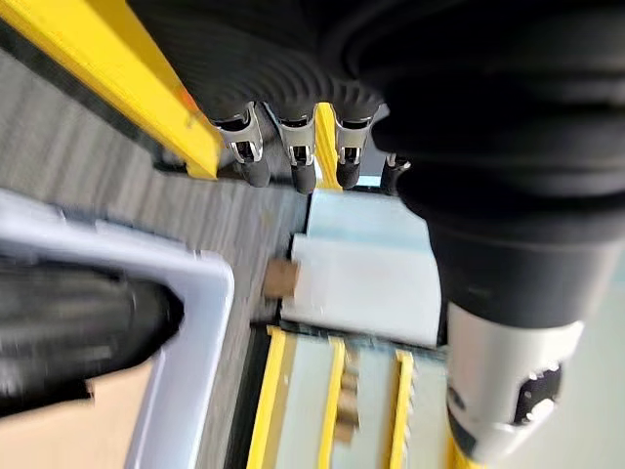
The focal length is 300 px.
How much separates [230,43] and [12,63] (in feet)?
2.455

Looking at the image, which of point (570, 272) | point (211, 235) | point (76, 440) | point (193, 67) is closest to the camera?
point (570, 272)

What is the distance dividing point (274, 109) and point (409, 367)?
1.480 meters

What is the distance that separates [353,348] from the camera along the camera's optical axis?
155.9cm

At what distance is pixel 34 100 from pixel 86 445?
24.26 inches

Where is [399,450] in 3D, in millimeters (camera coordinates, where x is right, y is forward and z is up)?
(360, 1377, -890)

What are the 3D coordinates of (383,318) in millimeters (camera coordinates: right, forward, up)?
(331, 1581, -340)

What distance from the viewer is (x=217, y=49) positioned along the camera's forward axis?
0.243 feet

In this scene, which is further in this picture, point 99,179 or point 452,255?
point 99,179

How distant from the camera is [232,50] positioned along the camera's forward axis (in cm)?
7.3

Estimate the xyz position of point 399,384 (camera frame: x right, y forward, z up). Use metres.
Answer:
(0.378, 1.441, -0.621)

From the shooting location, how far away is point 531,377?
0.065 metres

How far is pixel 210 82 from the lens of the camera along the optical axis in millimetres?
89

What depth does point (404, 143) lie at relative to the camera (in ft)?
0.200

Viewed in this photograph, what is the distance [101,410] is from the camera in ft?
1.103

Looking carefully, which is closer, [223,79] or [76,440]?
[223,79]

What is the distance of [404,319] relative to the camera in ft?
5.146

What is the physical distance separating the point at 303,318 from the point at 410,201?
1586mm

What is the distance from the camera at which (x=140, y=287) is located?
1.259 ft

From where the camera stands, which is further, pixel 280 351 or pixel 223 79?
pixel 280 351

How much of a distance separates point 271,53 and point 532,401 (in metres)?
0.099

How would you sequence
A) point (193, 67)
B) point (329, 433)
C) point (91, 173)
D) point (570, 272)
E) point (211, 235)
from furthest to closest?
1. point (329, 433)
2. point (211, 235)
3. point (91, 173)
4. point (193, 67)
5. point (570, 272)
